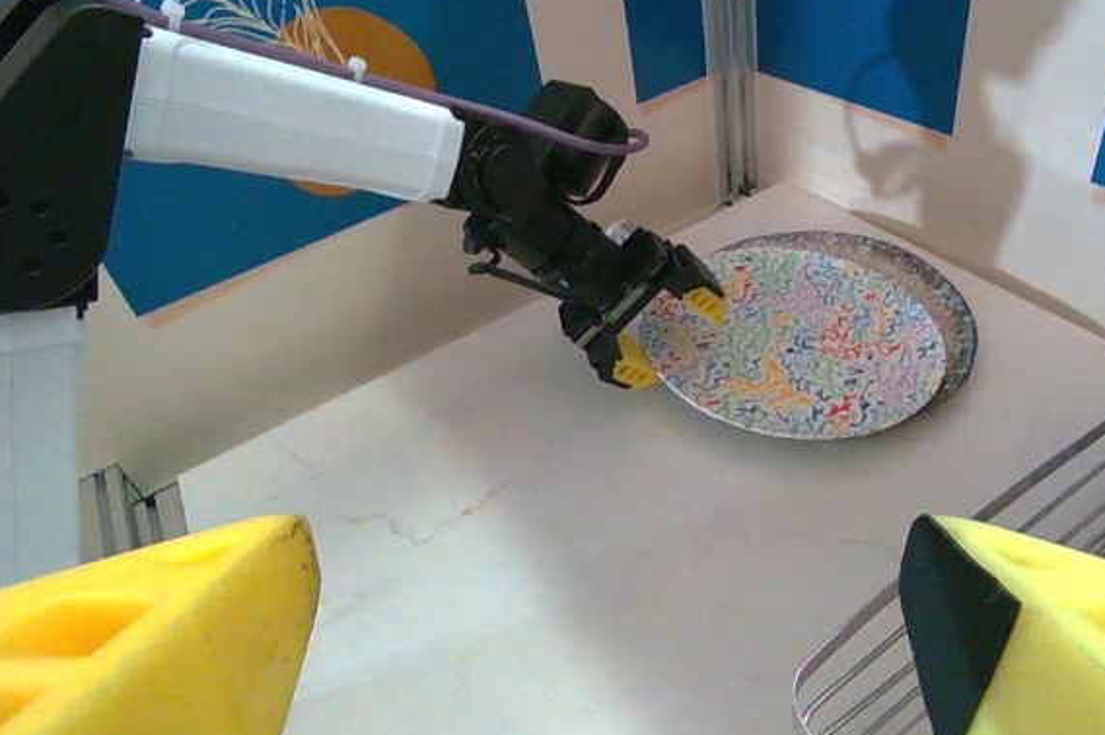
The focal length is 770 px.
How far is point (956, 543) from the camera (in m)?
0.081
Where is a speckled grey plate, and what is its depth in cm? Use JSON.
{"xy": [874, 253], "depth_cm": 72.8}
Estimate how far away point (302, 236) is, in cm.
68.4
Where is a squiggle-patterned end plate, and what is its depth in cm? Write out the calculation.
Pixel: (823, 354)
Endpoints: (638, 328), (944, 359)
Size in pixels = sqrt((944 - 638)^2 + (359 - 328)^2) = 308 px
True size: about 25.0 cm
Distance = focal length * true size / size in pixels = 770 * 25.0 / 308 = 62.5 cm
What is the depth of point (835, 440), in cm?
58.4
